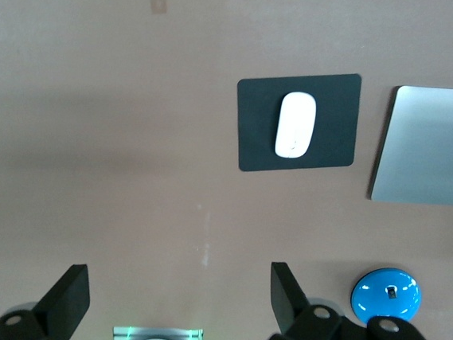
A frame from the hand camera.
- breadth of the white mouse: 2.3 inches.
- the white mouse max extent: 4.4 inches.
- the white mouse distance to camera: 19.9 inches.
